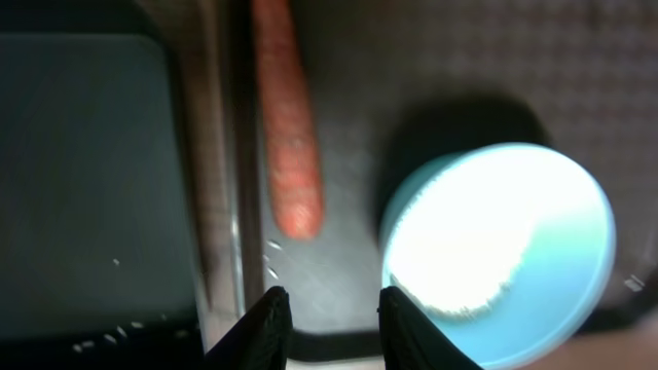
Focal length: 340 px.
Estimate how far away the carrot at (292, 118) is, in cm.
15.5
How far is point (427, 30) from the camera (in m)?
0.17
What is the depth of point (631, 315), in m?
0.24
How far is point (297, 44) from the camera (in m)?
0.16
